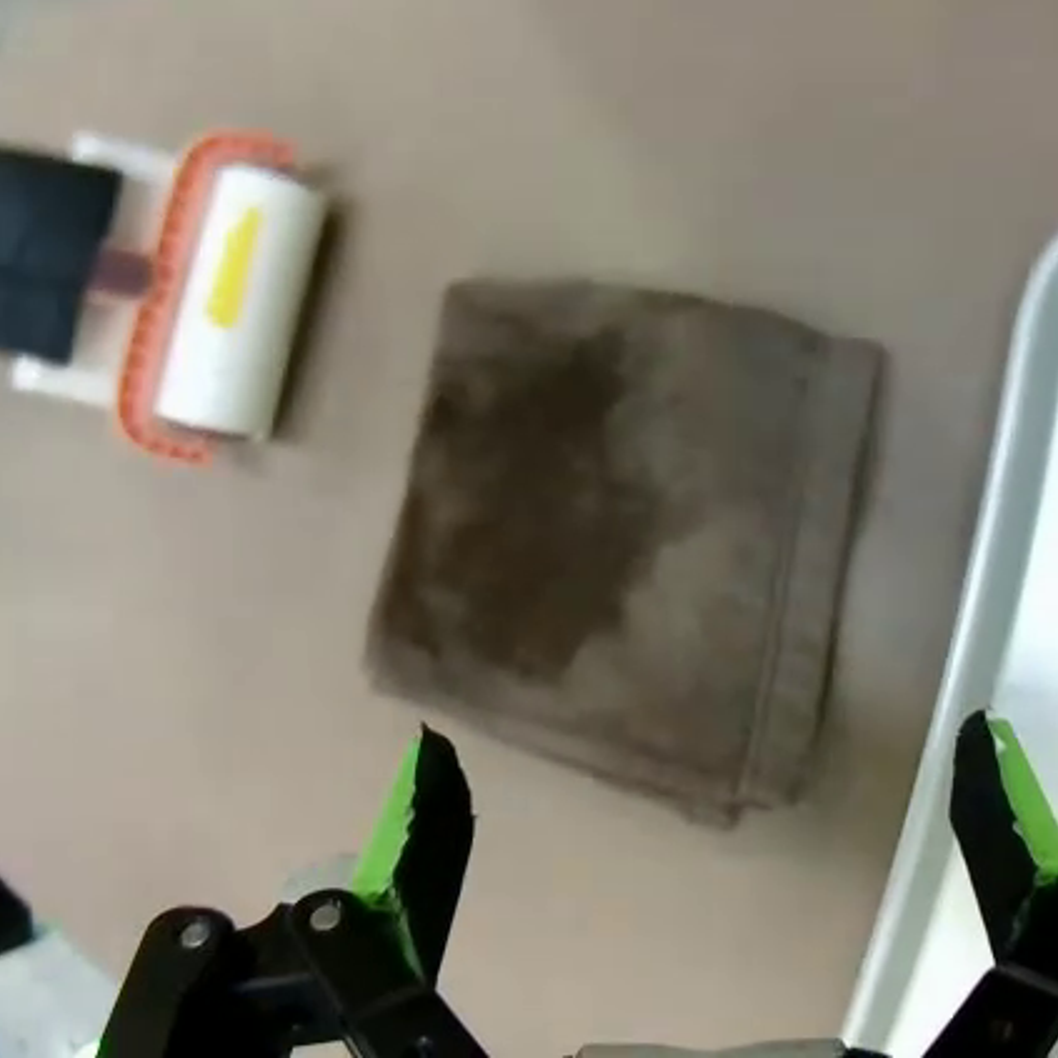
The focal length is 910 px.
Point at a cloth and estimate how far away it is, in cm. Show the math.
Position in the image: (611, 534)
Edge pixels: (575, 766), (684, 293)
Apparent size = sqrt((684 - 575)^2 + (766 - 293)^2) = 485 px
True size: about 17.7 cm
Distance from the camera = focal length * true size / apparent size = 910 * 17.7 / 485 = 33.2 cm
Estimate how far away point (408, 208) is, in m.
0.396
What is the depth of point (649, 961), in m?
0.315
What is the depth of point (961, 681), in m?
0.255
